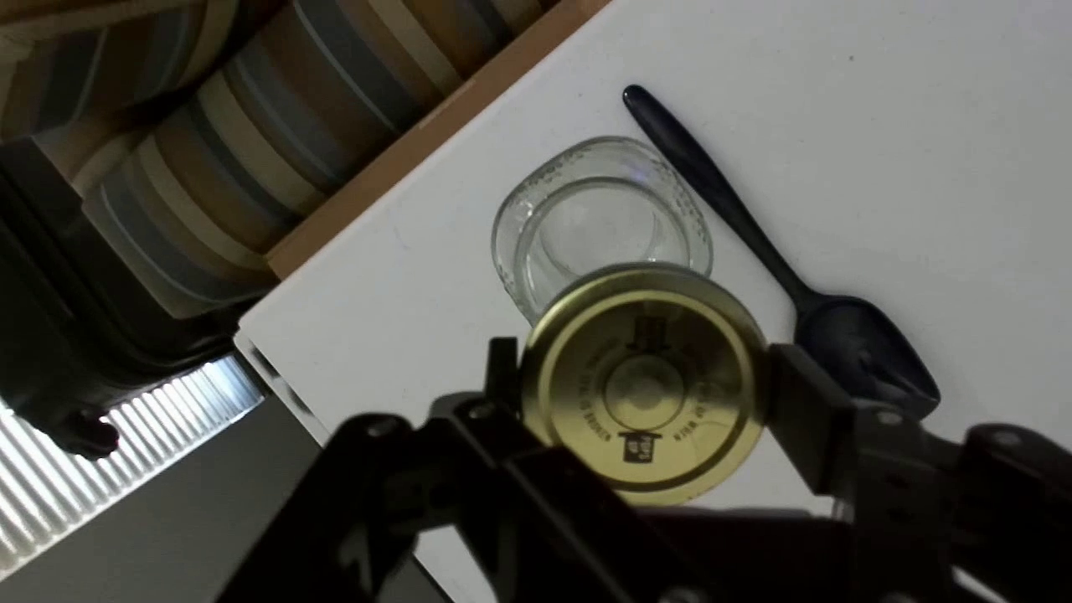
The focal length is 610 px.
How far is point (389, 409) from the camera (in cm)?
42.1
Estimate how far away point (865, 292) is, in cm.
36.8
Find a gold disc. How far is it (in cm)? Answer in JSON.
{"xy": [646, 348], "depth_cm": 15.3}
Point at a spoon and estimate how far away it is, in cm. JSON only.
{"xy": [847, 333], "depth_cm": 35.5}
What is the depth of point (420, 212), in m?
0.388
